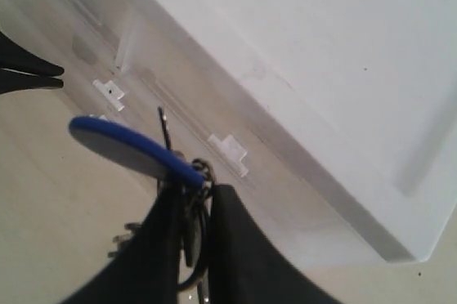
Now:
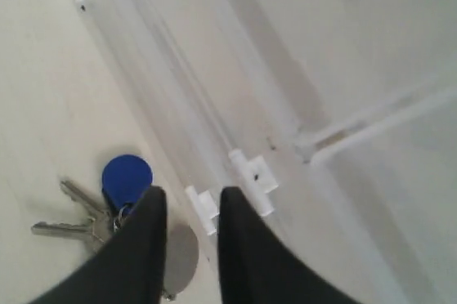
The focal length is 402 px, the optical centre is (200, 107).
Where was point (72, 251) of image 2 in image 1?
[21, 179]
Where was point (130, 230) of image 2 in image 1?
on the gripper
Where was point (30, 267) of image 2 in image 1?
out of view
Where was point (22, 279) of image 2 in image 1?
out of view
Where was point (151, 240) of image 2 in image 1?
on the gripper
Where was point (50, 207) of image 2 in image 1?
out of view
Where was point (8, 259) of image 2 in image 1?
out of view
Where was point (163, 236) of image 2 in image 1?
on the gripper
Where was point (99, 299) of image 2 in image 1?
on the gripper
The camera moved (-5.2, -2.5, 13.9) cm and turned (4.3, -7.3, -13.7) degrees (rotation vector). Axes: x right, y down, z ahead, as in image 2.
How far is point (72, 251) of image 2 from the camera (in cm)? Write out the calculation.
In image 1: (21, 179)
Lens distortion: small
Without the rotation = (21, 179) rotated by (-4.3, 7.3, 13.7) degrees = (62, 169)
Disparity in y = 169 - 251 = -82 px
Pixels from centre = 169 - 107 = 62 px
Depth = (focal length × move down - pixels from centre × move ahead) / disparity = (402 × (-2.5) - 62 × 13.9) / (-82) = (-1005 - 861.8) / (-82) = -1866.8 / (-82) = 22.8 cm
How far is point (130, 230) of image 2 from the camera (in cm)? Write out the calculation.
In image 1: it moves with the camera, so can't triangulate
Depth by eye ≈ 8.9 cm
